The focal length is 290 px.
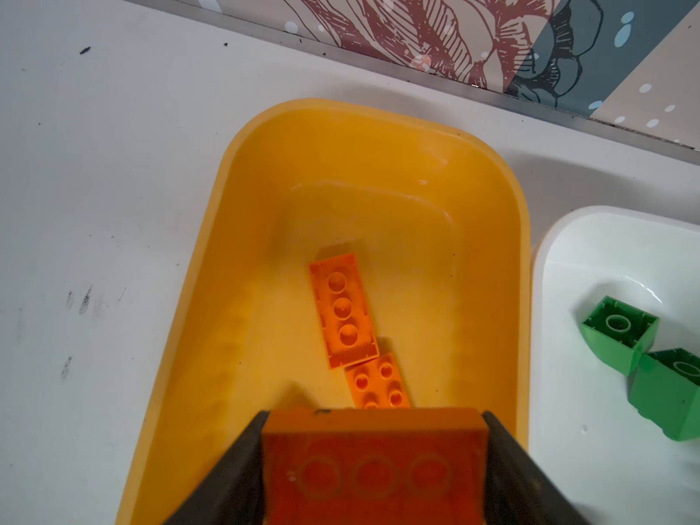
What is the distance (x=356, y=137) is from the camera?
177 millimetres

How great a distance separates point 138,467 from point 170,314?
0.09m

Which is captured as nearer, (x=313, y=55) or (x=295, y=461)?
(x=295, y=461)

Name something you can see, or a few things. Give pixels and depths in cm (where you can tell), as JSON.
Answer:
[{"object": "yellow-orange container", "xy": [209, 281], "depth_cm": 14.8}, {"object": "long orange lego", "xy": [373, 469]}]

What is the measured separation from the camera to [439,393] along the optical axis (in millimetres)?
191

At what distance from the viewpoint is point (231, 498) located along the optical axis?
0.07 metres

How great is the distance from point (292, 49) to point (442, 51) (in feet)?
0.42

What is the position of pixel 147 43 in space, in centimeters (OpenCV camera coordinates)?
(-15.7, -16.0, 24.0)

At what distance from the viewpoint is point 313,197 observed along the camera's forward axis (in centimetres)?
21.3

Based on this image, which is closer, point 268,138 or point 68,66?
point 268,138

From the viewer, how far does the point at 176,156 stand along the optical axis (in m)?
0.22

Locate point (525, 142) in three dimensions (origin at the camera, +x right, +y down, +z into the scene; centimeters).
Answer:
(14.9, -9.5, 23.7)

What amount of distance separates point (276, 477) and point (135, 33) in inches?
12.22

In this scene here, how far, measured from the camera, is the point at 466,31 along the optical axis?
9.19 inches

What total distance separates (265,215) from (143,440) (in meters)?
0.12

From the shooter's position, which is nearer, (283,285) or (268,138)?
(268,138)

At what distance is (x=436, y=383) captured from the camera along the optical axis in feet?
0.63

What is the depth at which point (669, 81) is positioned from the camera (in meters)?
0.22
